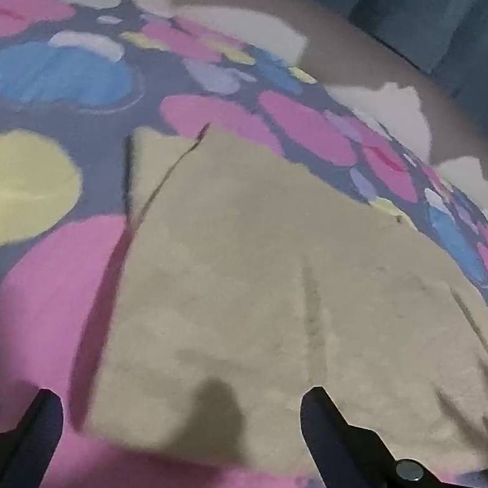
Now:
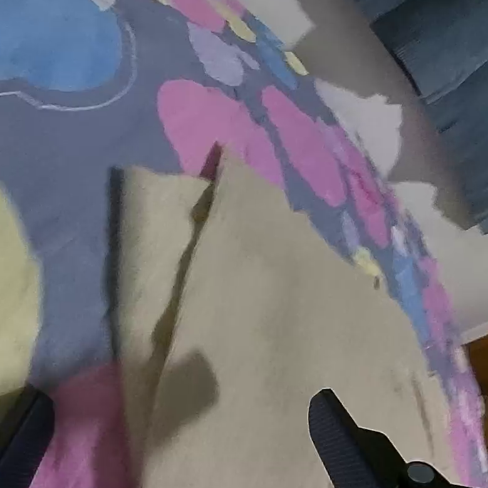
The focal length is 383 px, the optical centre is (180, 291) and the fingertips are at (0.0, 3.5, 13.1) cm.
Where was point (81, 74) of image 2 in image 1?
[103, 95]
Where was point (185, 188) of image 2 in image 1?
[177, 141]
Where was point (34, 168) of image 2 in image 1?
[76, 136]
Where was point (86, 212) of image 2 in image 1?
[108, 155]
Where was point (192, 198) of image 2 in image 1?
[183, 146]
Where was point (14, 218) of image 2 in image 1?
[64, 155]
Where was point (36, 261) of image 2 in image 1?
[79, 171]
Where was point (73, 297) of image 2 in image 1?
[102, 188]
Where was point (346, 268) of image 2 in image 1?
[357, 205]
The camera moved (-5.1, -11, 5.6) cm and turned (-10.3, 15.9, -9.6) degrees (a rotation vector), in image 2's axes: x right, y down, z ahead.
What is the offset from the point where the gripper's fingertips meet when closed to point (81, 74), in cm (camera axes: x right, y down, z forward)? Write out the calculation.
Same point in image 1: (103, 95)
Lens distortion: too large to triangulate
Depth by eye ≈ 16.6 cm
Right of the camera ≈ -5.0 cm
Down from the camera ≈ -10.9 cm
From the fingertips = (right, down, depth) - fingertips = (-5.0, -10.9, 16.6) - (0.0, 3.5, 13.1) = (-5.0, -14.4, 3.5) cm
Would closing now pinch that exact spot? no
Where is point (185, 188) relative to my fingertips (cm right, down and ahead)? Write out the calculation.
Same point in image 1: (177, 141)
Lens distortion: small
Without the rotation = (177, 141) rotated by (10.3, -15.9, 9.6) degrees = (98, 40)
Shift in y = 40 - 188 = -148 px
Pixels from centre = 40 - 291 = -251 px
Depth = (focal length × move down - pixels from centre × move ahead) / shift = (383 × (-11) - (-251) × 5.6) / (-148) = (-4213 - (-1405.6)) / (-148) = -2807.4 / (-148) = 19.0 cm
Right of the camera = (x - centre x) × depth / focal length = (185 - 180) × 19.0 / 383 = 0.2 cm
Down from the camera = (y - centre y) × depth / focal length = (188 - 291) × 19.0 / 383 = -5.1 cm
From the fingertips = (right, down, depth) - fingertips = (0.2, -5.1, 19.0) - (0.0, 3.5, 13.1) = (0.2, -8.6, 5.9) cm
Would closing now pinch that exact spot? no
